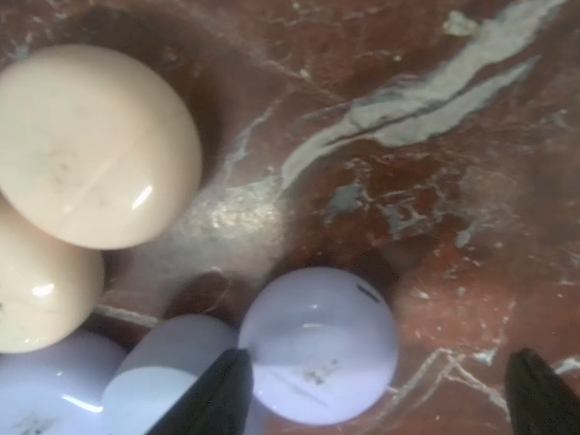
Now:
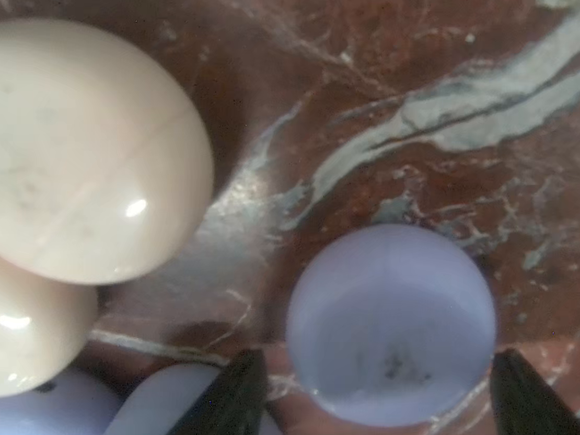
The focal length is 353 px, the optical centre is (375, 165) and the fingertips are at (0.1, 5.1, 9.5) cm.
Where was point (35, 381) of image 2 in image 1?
[52, 338]
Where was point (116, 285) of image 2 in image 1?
[122, 255]
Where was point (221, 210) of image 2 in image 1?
[208, 196]
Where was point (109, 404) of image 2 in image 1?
[116, 356]
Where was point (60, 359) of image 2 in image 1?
[74, 319]
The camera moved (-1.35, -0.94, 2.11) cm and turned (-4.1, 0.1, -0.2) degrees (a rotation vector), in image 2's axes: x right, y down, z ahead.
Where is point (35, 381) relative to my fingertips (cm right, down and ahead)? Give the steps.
In image 1: (52, 338)
Lens distortion: small
With the camera's turn undone = (52, 338) rotated by (4.1, -0.1, 0.2) degrees = (60, 307)
Parallax in y = 307 - 381 = -74 px
Pixels from centre = 307 - 165 = 142 px
Depth = (focal length * move down - pixels from centre * move ahead) / parallax = (353 * (-0.94) - 142 * 2.11) / (-74) = (-331.82 - 299.62) / (-74) = -631.44 / (-74) = 8.5 cm
Right of the camera ≈ -8.3 cm
Down from the camera ≈ 4.9 cm
Offset = (right, down, depth) - fingertips = (-8.3, 4.9, 8.5) - (0.1, 5.1, 9.5) = (-8.4, -0.2, -1.0) cm
Would closing now pinch that exact spot? no
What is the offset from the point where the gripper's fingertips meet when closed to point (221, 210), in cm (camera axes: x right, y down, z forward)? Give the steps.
In image 1: (208, 196)
Lens distortion: small
With the camera's turn undone = (208, 196) rotated by (4.1, -0.1, 0.2) degrees = (208, 170)
Parallax in y = 170 - 210 = -40 px
Pixels from centre = 170 - 165 = 5 px
Depth = (focal length * move down - pixels from centre * move ahead) / parallax = (353 * (-0.94) - 5 * 2.11) / (-40) = (-331.82 - 10.55) / (-40) = -342.37 / (-40) = 8.6 cm
Right of the camera = (x - centre x) * depth / focal length = (221 - 375) * 8.6 / 353 = -3.8 cm
Down from the camera = (y - centre y) * depth / focal length = (210 - 165) * 8.6 / 353 = 1.1 cm
Offset = (right, down, depth) - fingertips = (-3.8, 1.1, 8.6) - (0.1, 5.1, 9.5) = (-3.9, -4.0, -0.9) cm
Would closing now pinch that exact spot? no
